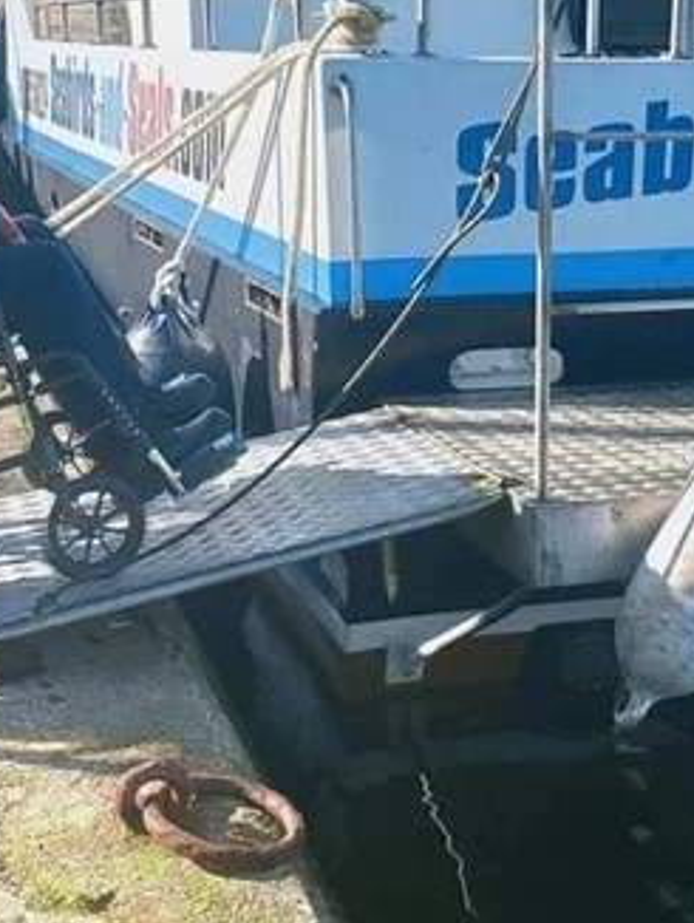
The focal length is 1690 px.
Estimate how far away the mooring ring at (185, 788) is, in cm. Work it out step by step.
Edge pixels: (115, 787), (303, 849)
Real size ~ 37.7 cm
Apparent size = sqrt((303 - 115)**2 + (849 - 787)**2) = 198 px
Depth = focal length * real size / apparent size = 1690 * 37.7 / 198 = 321.8 cm
